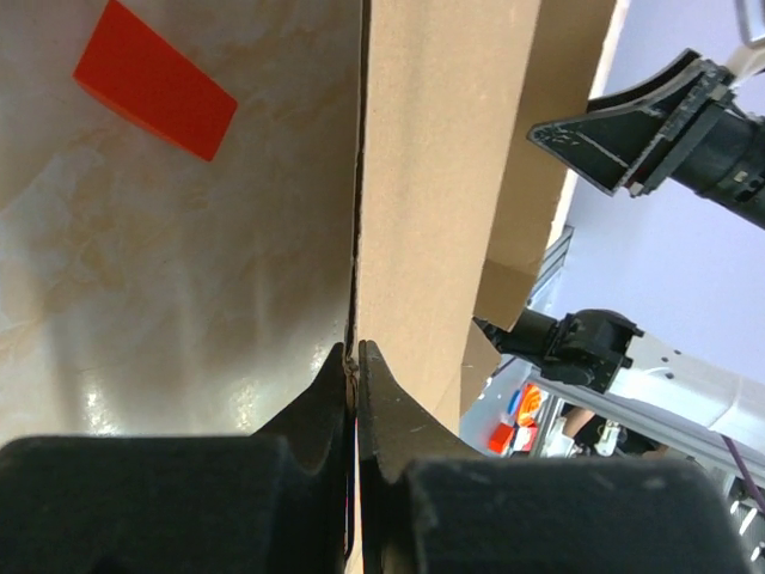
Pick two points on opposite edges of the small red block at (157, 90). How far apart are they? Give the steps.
True size ≈ 5.2 cm
Edge pixels: (91, 37), (221, 141)
Apparent size = √((221 − 91)² + (141 − 37)²) = 166 px
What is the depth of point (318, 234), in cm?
27.8
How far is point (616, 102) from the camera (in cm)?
40.5
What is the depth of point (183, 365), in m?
0.228
